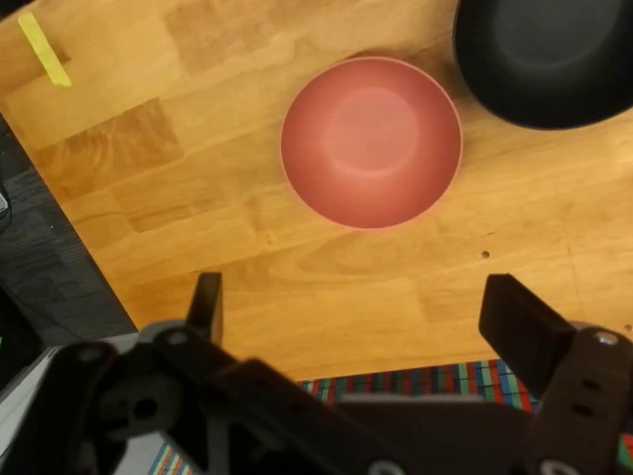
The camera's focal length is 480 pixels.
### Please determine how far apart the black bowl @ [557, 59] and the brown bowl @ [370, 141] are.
~18.0 centimetres.

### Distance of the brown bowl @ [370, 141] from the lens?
~52.2 centimetres.

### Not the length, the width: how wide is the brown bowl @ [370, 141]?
~17.2 centimetres.

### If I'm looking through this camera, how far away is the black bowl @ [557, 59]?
~43.4 centimetres.

